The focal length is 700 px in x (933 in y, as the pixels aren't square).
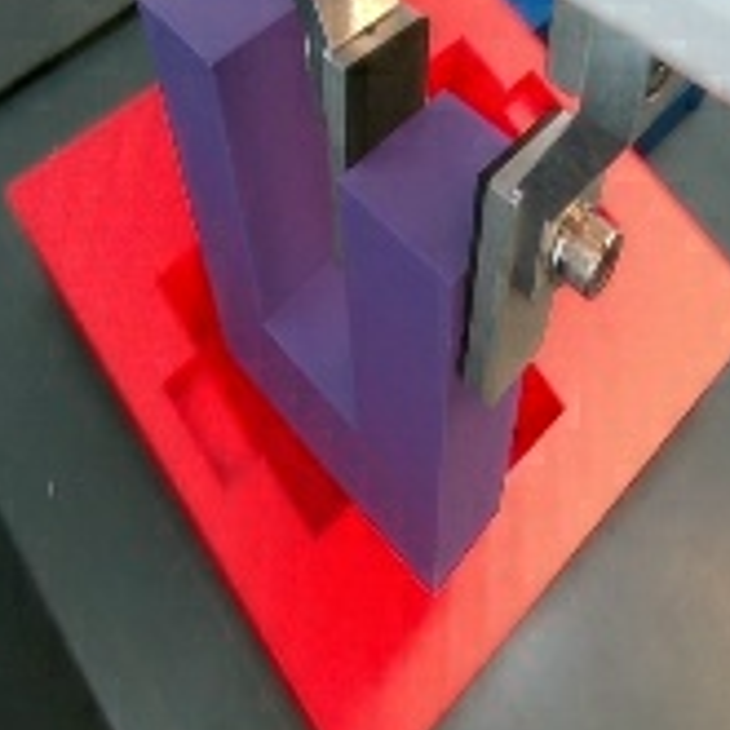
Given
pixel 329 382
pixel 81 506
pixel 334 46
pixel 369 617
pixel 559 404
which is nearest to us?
pixel 334 46

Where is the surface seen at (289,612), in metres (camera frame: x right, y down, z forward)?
(-0.026, 0.064, 0.236)

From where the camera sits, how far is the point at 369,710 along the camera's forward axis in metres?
0.23

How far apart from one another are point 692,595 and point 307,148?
9.17 inches

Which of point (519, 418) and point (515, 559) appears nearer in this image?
point (515, 559)

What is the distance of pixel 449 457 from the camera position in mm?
157

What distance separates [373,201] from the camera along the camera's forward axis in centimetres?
13.1

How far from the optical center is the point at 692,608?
0.982ft

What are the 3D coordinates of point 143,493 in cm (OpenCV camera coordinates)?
(-9.6, 4.2, 30.2)

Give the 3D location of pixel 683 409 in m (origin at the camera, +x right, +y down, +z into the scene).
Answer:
(0.129, 0.013, 0.274)

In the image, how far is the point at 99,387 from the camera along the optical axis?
1.048 ft

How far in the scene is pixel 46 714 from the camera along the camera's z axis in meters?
0.24

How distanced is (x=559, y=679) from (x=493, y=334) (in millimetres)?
201

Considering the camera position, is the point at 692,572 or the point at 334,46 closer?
the point at 334,46

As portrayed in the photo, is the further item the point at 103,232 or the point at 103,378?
the point at 103,378

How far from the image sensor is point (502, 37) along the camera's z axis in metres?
0.34

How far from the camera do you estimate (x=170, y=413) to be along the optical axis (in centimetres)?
26.0

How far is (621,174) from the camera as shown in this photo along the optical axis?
31.5 cm

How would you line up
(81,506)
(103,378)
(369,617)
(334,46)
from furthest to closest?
(103,378)
(81,506)
(369,617)
(334,46)

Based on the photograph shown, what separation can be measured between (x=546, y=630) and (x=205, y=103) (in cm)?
21.6

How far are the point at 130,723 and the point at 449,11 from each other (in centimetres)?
28.0

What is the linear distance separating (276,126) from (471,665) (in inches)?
5.80

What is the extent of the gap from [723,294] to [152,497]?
0.840 ft
